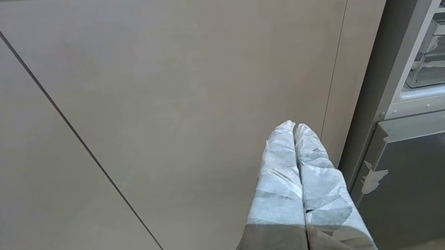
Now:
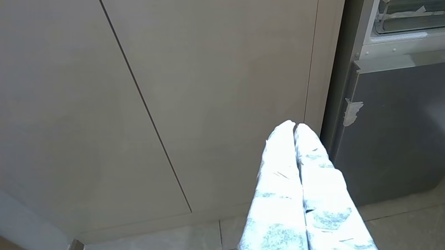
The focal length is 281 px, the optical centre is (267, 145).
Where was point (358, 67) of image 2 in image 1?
[385, 133]
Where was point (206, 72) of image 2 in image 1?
[189, 143]
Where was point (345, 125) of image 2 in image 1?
[364, 192]
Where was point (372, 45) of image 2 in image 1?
[401, 103]
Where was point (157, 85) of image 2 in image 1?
[125, 160]
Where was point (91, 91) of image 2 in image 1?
[35, 174]
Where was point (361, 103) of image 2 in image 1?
[386, 171]
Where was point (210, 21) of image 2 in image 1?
[192, 87]
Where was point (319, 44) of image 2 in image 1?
[336, 103]
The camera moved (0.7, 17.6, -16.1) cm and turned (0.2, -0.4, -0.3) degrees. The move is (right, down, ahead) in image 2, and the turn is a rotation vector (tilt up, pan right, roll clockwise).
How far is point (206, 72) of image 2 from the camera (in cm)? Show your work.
Same point in image 1: (189, 143)
Lens distortion: small
Without the rotation = (189, 143) rotated by (-0.2, 0.4, 0.3) degrees = (191, 144)
Disparity in y = 144 − 72 = 72 px
Pixels from centre = 144 − 145 = -1 px
Depth = (focal length × move down − pixels from centre × move ahead) ÷ disparity = (281 × 17.6 − (-1) × (-16.1)) ÷ 72 = (4945.6 − 16.1) ÷ 72 = 4929.5 ÷ 72 = 68.5 cm
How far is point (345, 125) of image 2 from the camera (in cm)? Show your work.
Same point in image 1: (364, 192)
Lens distortion: small
Without the rotation = (364, 192) rotated by (-0.2, 0.4, 0.3) degrees = (366, 194)
Disparity in y = 194 − 125 = 69 px
Pixels from centre = 194 − 145 = 49 px
Depth = (focal length × move down − pixels from centre × move ahead) ÷ disparity = (281 × 17.6 − 49 × (-16.1)) ÷ 69 = (4945.6 − (-788.9)) ÷ 69 = 5734.5 ÷ 69 = 83.1 cm
